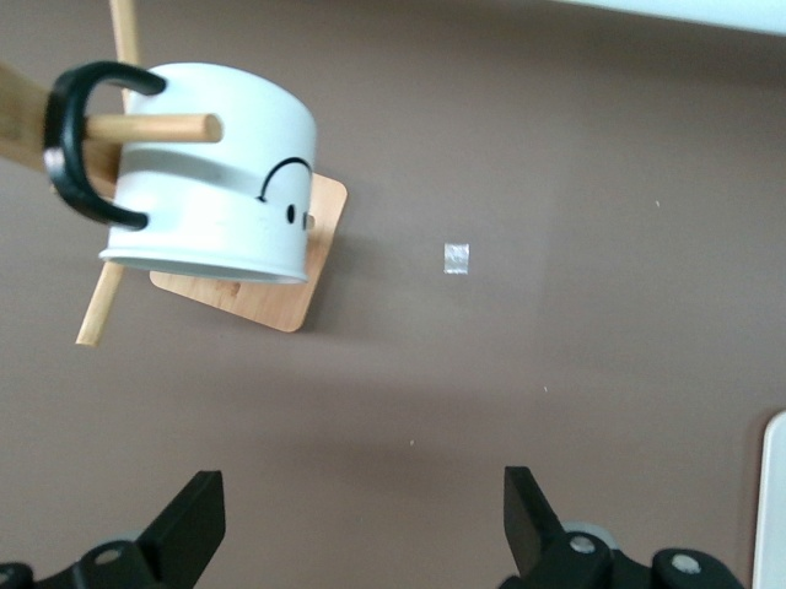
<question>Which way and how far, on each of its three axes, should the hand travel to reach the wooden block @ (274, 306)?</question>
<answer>left by 11.1 cm, up by 2.9 cm, forward by 31.0 cm</answer>
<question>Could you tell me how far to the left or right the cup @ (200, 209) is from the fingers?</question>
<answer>left by 7.0 cm</answer>
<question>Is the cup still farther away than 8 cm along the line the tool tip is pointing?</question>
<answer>no</answer>
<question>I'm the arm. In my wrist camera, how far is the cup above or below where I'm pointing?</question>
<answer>up by 9.6 cm</answer>
